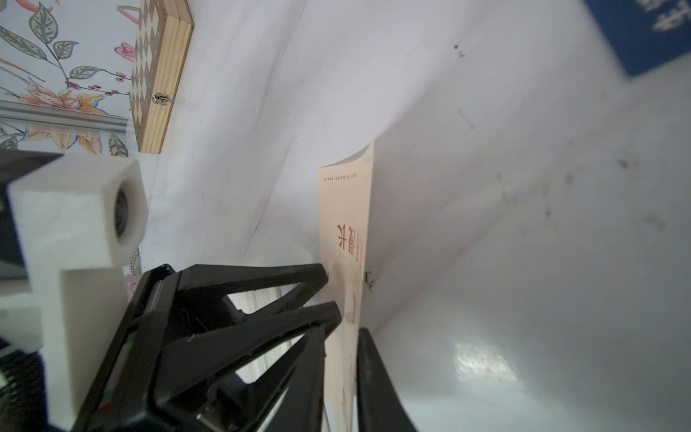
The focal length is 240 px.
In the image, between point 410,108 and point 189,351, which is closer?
point 189,351

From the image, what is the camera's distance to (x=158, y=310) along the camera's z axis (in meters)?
0.112

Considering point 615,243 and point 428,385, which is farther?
point 428,385

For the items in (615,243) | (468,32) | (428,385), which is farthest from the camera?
(428,385)

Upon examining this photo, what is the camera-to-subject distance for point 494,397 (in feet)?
0.323

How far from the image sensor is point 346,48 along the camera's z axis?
5.39 inches

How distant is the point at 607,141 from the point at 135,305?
7.83 inches

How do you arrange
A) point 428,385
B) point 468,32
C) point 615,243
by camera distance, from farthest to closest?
point 428,385
point 468,32
point 615,243

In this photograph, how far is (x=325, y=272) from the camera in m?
0.146

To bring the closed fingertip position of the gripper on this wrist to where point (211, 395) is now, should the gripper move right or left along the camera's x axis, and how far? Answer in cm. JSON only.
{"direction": "left", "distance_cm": 4.8}

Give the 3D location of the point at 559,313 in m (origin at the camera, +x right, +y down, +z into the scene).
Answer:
(0.077, 0.034, 0.084)

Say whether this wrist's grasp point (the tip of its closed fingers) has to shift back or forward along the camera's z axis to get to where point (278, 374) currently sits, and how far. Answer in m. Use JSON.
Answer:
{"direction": "forward", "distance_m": 0.028}

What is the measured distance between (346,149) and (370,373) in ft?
0.343

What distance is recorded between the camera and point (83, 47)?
488 mm

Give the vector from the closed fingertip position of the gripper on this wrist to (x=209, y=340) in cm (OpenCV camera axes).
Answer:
(-5.2, -0.1, 0.1)

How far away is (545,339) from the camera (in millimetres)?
86

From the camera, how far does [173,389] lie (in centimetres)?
8.2

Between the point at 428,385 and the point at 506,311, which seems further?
the point at 428,385

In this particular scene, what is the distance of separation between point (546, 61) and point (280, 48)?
0.533ft

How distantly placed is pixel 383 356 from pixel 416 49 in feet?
0.480

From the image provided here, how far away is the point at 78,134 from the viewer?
25.20 inches

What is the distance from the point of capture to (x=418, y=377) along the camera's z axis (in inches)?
4.73

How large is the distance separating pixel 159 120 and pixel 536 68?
0.462 m

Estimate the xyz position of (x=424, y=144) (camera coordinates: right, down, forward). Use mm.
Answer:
(40, -27, 111)

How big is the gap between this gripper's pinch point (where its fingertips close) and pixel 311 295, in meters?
0.058

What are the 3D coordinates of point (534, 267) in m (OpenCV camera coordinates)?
(0.071, 0.020, 0.087)
